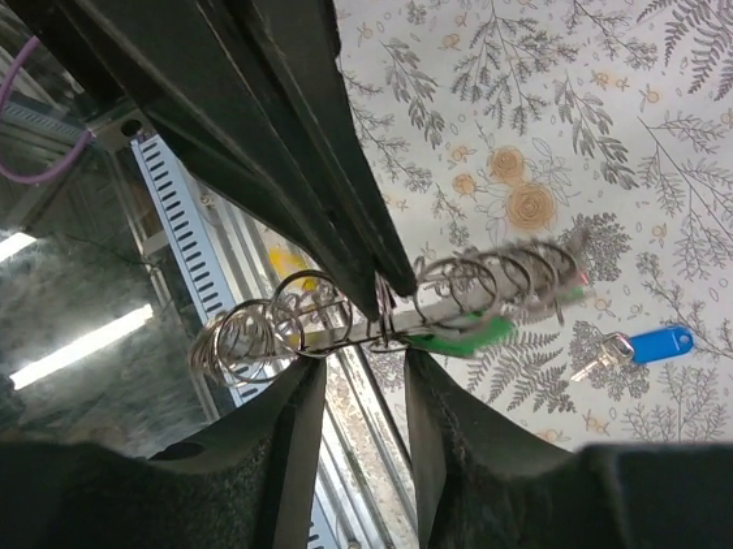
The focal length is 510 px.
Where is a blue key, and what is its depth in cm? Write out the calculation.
Pixel: (668, 342)
Edge pixels: (635, 351), (691, 335)
Size in the image = √((691 − 635)² + (351 − 335)²) = 58 px
True size ≈ 4.3 cm
Depth = focal length × true size / size in the image = 510 × 4.3 / 58 = 37.8 cm
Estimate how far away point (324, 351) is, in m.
0.140
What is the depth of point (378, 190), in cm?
11.4
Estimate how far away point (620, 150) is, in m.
0.408
